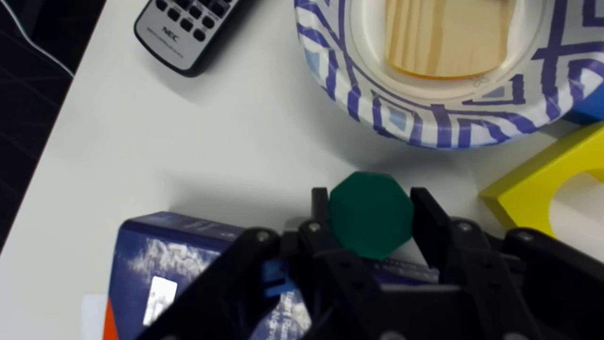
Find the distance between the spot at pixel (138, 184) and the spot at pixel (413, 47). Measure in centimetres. 19.0
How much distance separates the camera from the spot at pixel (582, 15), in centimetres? 15.9
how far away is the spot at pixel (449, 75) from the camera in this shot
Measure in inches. 7.2
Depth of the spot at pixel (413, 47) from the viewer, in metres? 0.188
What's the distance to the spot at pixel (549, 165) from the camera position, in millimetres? 156
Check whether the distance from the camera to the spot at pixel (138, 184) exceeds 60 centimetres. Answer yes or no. no
